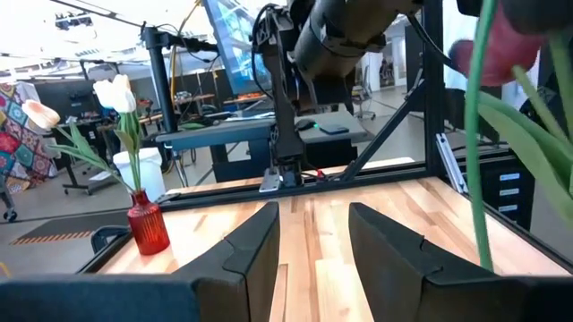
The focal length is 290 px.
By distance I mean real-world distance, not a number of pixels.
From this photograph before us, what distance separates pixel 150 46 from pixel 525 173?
123.2 cm

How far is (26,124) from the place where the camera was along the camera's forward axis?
4742mm

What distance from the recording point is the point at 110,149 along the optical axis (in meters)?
4.493

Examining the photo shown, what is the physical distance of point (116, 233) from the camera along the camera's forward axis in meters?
0.626

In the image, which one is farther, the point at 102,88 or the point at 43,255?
the point at 43,255

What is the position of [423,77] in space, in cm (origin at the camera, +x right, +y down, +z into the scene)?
(30.3, -19.6, 65.2)

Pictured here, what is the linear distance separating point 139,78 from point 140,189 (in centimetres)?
509.3

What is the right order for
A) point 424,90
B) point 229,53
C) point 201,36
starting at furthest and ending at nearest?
point 201,36
point 229,53
point 424,90

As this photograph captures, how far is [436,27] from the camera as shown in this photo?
620 mm

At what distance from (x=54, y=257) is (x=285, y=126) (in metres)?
2.800

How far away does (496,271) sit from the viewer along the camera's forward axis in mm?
386

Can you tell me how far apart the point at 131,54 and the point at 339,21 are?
5.506 meters

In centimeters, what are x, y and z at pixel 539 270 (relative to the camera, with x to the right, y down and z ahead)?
(32.9, 14.1, 37.8)

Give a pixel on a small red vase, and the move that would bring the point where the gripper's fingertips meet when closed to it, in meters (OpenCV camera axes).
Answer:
[148,226], offset (-0.281, 0.102, 0.444)

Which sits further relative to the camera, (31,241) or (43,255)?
(31,241)

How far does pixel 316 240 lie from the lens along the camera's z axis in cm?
52.7

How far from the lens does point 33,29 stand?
4.342 meters

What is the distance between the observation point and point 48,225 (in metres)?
3.096
